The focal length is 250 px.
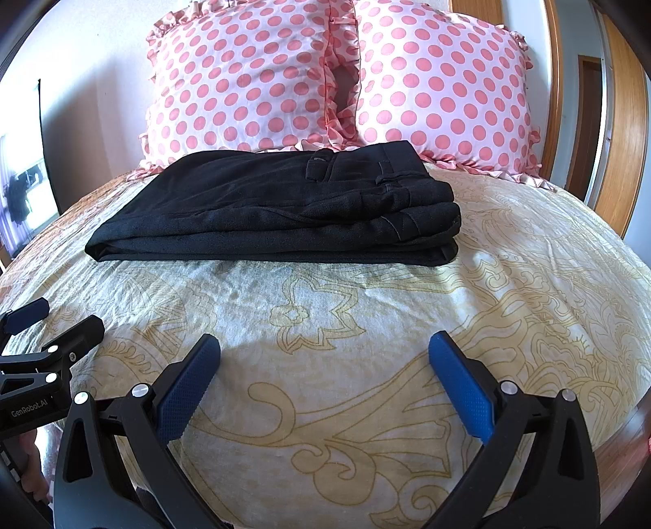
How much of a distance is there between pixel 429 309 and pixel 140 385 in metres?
0.14

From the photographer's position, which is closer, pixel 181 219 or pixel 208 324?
pixel 208 324

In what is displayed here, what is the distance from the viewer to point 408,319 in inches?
5.15

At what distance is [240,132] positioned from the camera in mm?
401

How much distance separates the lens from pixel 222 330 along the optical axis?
4.91 inches

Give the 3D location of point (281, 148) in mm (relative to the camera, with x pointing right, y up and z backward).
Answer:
(-78, 210, -419)

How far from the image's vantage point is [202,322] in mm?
128

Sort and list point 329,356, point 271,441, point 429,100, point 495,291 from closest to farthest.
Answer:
point 271,441 → point 329,356 → point 495,291 → point 429,100

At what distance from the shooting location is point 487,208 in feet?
0.82

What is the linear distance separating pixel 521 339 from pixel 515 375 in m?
0.03

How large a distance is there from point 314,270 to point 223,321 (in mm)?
68

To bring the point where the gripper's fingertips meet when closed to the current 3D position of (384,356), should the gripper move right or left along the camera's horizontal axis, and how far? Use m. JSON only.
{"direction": "right", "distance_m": 0.028}

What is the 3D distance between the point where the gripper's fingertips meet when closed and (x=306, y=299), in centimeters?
2.5

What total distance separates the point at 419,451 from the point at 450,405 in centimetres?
2.6

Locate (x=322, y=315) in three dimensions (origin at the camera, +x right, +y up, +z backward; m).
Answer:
(-0.001, -0.028, -0.135)

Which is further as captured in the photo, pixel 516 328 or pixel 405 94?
pixel 405 94

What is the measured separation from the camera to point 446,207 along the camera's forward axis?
15.2cm

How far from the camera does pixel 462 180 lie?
13.07 inches

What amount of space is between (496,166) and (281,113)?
0.41 metres

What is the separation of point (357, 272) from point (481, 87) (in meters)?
0.44

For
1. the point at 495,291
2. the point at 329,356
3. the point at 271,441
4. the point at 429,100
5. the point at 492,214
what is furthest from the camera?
the point at 429,100

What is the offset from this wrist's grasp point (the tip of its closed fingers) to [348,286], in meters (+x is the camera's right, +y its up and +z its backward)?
(0.014, 0.023, -0.024)

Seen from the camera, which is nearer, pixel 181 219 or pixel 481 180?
pixel 181 219

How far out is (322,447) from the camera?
0.08 metres

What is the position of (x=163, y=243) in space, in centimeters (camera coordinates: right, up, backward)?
(-12.1, 1.6, -16.1)

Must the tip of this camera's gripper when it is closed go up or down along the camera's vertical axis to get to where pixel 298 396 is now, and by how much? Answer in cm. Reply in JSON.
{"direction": "down", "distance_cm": 2.0}

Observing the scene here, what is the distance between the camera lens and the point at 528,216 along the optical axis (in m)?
0.24
